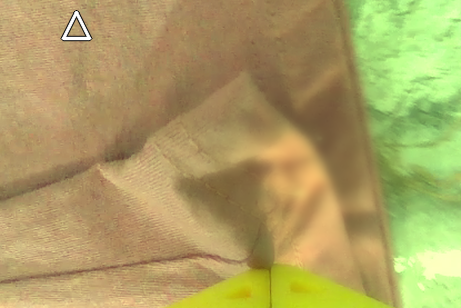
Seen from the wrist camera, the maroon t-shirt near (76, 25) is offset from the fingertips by 5.0cm to the left.
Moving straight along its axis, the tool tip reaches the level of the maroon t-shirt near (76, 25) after 4.3cm.
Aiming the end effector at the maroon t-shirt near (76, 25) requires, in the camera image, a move up.
